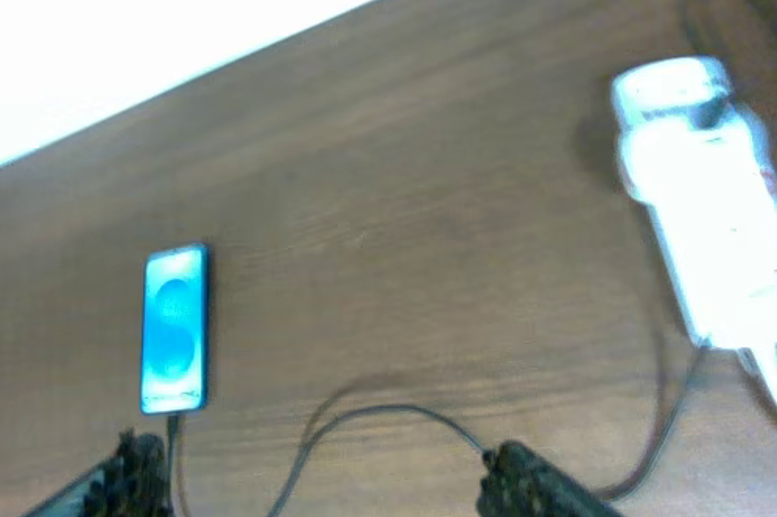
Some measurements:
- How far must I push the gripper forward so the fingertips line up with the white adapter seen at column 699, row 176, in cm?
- 25.5 cm
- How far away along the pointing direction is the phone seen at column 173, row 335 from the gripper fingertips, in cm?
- 35.0 cm
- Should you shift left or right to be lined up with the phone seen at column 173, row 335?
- Left
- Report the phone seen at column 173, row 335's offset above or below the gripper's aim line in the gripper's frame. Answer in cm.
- Down 18.5 cm
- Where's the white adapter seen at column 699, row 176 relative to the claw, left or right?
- Right
